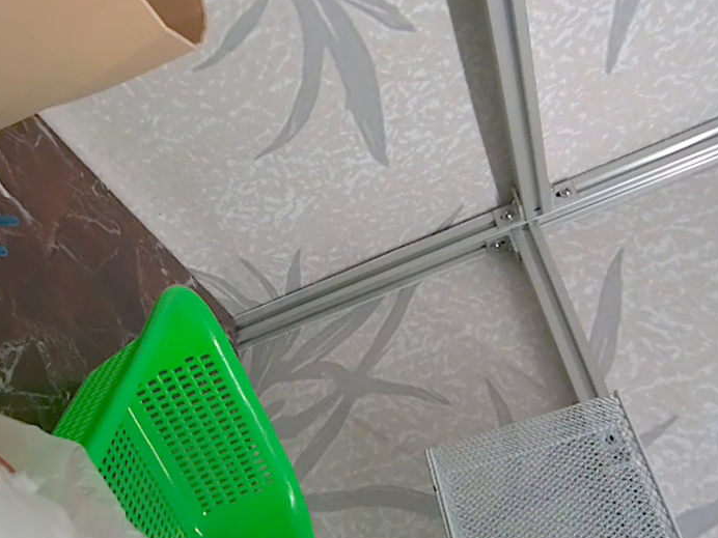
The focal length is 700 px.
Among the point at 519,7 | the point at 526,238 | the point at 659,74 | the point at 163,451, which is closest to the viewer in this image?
the point at 163,451

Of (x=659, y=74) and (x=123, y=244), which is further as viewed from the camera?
(x=659, y=74)

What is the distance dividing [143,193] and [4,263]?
0.954 ft

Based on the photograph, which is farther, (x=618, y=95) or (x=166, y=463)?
(x=618, y=95)

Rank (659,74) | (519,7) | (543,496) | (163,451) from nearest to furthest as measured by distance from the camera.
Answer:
(163,451) → (519,7) → (543,496) → (659,74)

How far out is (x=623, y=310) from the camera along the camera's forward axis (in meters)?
0.83

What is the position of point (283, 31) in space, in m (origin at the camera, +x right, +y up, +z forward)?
(-0.072, 0.192, 0.643)

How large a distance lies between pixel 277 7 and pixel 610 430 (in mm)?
476

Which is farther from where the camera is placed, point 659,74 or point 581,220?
point 581,220

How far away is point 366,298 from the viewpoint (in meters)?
0.93

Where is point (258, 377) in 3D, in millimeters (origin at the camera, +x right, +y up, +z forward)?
(-138, -138, 922)

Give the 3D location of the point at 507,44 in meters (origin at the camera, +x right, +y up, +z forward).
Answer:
(0.119, 0.177, 0.672)

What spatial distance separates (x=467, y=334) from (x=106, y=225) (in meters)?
0.45

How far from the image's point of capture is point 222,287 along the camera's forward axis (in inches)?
35.12

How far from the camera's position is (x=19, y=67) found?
0.37m

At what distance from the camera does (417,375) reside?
0.86 metres

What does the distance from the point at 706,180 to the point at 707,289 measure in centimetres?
12.5

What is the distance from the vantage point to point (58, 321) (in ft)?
1.63

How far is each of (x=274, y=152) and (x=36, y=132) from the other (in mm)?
255

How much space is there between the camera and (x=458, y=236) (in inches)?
35.51

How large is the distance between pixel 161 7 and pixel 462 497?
512mm

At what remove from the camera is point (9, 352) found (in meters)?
0.43

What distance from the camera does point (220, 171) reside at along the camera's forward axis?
74.7 centimetres
